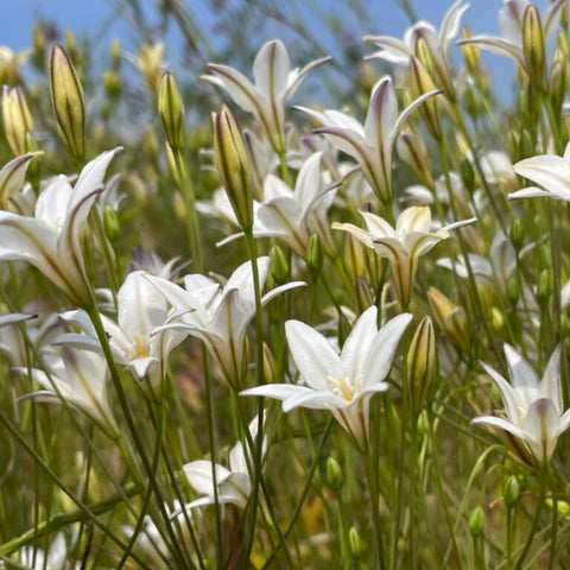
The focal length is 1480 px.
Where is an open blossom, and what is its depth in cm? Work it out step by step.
Pixel: (340, 371)
Edges: (241, 394), (411, 318)
Size in the image = √((411 − 241)² + (394 − 318)²) = 186 px
True size ≈ 3.8 cm
Distance from the camera = focal length × true size / size in the image = 1480 × 3.8 / 186 = 30.2 cm
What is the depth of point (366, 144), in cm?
33.7
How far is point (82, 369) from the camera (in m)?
0.326
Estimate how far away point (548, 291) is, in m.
0.371
